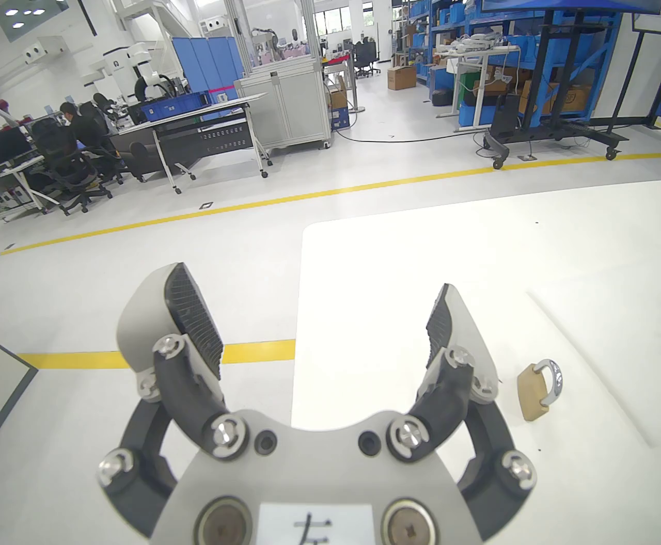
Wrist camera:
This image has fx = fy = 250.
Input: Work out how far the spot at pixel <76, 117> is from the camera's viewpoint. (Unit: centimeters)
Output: 308.1 cm
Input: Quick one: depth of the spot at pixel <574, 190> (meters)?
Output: 0.452 m
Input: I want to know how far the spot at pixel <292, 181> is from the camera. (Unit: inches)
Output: 97.5 in
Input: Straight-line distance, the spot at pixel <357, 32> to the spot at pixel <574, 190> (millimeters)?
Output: 7888 mm
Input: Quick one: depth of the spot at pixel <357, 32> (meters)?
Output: 5.784 m
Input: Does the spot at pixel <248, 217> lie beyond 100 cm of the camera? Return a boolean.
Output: True
